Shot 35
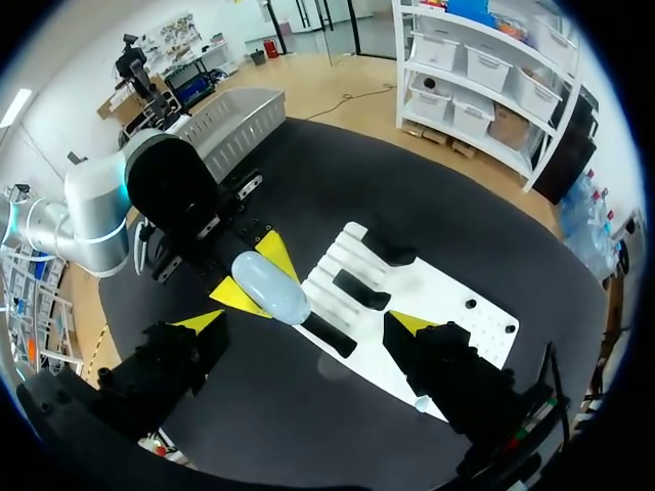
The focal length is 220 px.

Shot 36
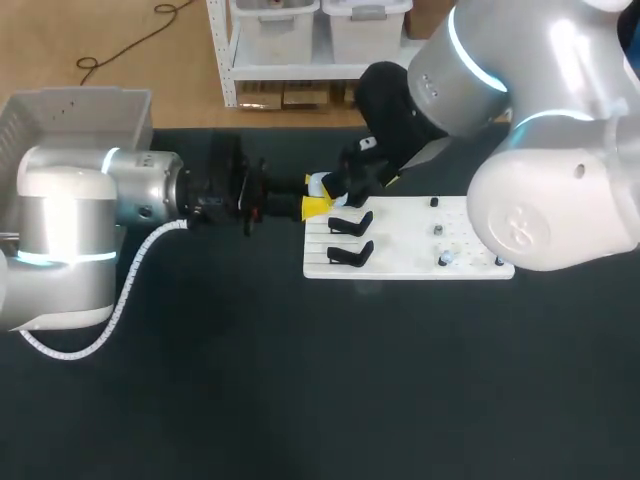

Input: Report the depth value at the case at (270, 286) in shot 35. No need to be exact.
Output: 11 centimetres
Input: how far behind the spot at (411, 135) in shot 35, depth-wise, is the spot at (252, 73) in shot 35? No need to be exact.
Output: 129 centimetres
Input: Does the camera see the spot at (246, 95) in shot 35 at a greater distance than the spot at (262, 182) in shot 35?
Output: Yes
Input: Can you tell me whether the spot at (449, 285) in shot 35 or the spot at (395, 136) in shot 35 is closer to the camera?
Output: The spot at (449, 285) in shot 35
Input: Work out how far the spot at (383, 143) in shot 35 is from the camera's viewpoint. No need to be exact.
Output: 36 centimetres
